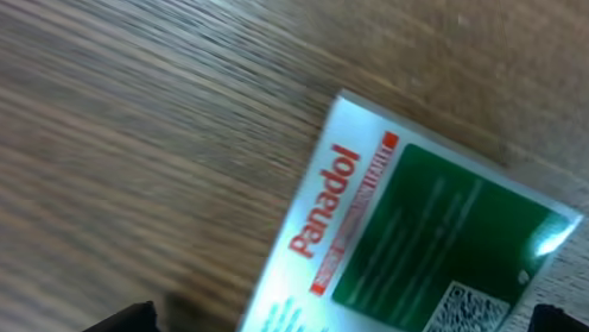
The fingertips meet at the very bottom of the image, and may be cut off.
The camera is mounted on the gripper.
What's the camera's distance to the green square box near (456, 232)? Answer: 7.1 cm
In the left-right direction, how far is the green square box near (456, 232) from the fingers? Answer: 2.1 cm right
